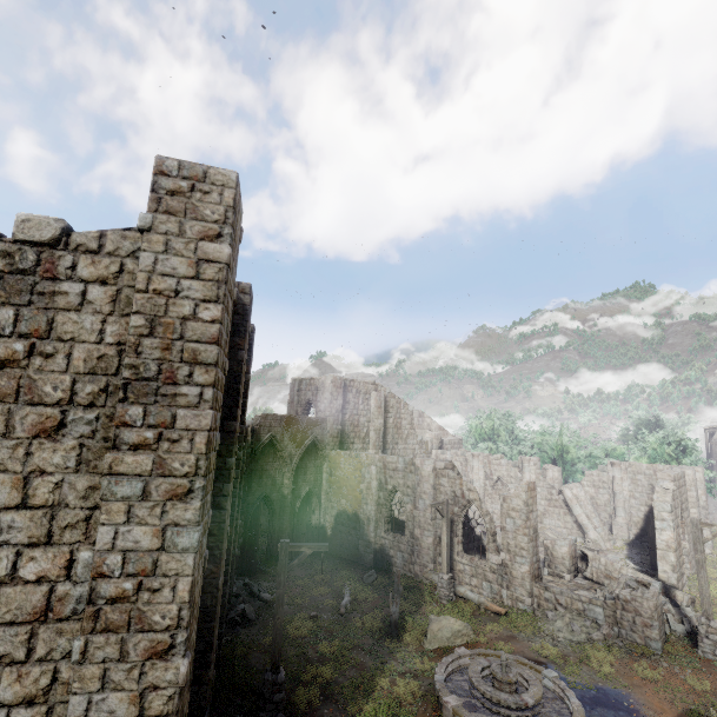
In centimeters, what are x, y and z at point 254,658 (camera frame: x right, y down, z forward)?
(-388, 1119, 1419)

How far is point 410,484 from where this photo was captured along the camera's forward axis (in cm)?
2389

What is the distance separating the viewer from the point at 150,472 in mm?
5340

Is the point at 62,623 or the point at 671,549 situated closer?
the point at 62,623

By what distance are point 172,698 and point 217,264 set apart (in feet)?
19.9

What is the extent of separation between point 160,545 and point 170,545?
5.4 inches

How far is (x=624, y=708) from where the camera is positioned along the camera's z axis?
11.5 metres

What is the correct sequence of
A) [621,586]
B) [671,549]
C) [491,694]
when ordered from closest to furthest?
1. [491,694]
2. [621,586]
3. [671,549]

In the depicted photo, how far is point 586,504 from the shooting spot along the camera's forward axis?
29433 mm

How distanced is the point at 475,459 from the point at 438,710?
84.7 feet

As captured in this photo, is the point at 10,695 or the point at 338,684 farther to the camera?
the point at 338,684

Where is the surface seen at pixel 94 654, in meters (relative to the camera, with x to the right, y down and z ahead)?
(-3.41, 3.82, 4.88)

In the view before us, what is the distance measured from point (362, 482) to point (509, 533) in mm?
10439

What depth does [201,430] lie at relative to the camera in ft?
18.4

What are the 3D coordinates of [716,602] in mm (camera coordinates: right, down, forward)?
(17509, 11932, 18927)

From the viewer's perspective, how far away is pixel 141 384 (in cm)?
550

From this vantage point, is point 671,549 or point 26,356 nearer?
point 26,356

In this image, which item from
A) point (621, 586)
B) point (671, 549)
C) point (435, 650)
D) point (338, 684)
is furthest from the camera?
point (671, 549)

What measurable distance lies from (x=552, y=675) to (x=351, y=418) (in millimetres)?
21612

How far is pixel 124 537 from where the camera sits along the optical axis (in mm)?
5179

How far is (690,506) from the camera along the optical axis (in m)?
24.9

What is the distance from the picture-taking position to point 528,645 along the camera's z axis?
1484cm

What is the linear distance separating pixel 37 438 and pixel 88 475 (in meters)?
0.88
